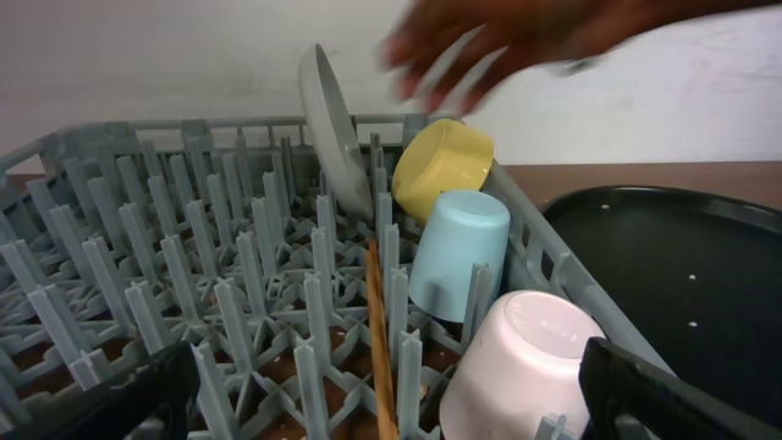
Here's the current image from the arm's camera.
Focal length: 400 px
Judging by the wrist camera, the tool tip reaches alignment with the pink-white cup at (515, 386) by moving down.
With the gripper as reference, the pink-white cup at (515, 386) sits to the right.
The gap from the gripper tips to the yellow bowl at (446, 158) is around 293 millimeters.
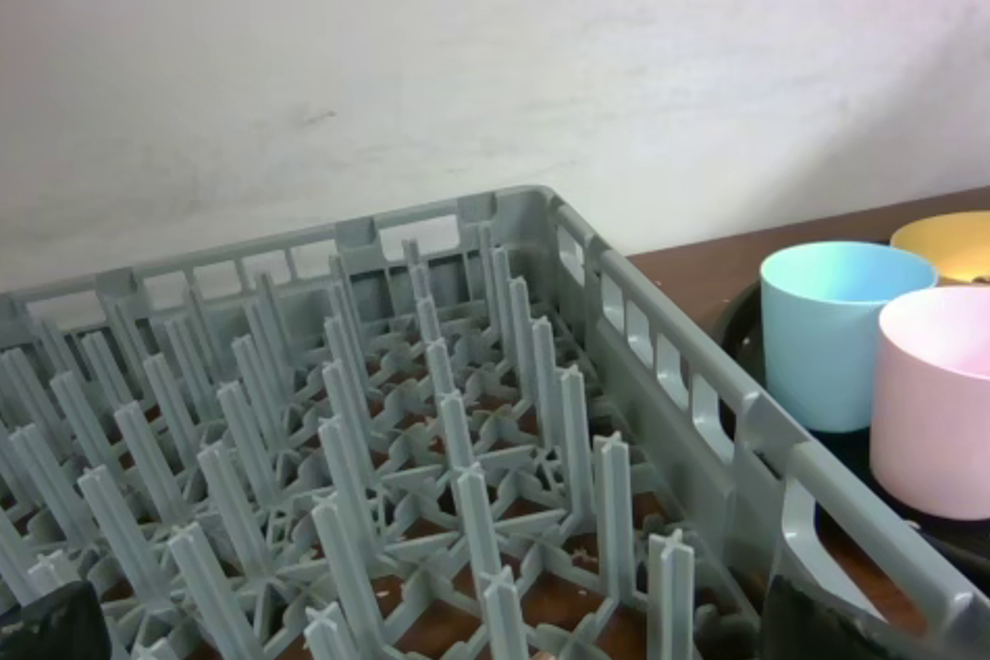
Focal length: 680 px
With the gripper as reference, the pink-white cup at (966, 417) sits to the right.
